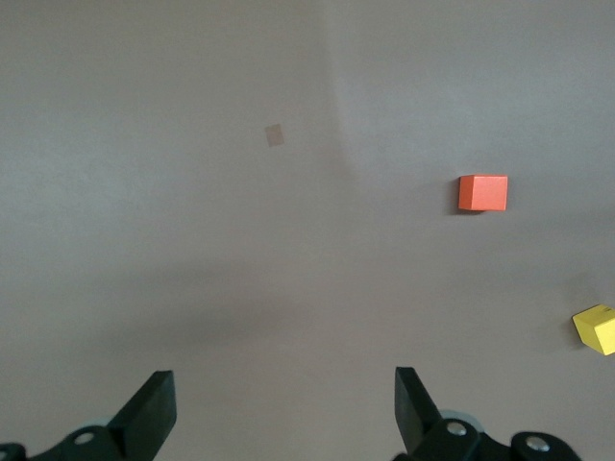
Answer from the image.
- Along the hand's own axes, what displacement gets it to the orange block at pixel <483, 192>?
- right: 25.0 cm, up: 9.0 cm, forward: 36.0 cm
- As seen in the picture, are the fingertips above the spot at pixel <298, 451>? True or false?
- true
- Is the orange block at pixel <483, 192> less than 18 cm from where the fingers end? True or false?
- false
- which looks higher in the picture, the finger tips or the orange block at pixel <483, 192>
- the orange block at pixel <483, 192>
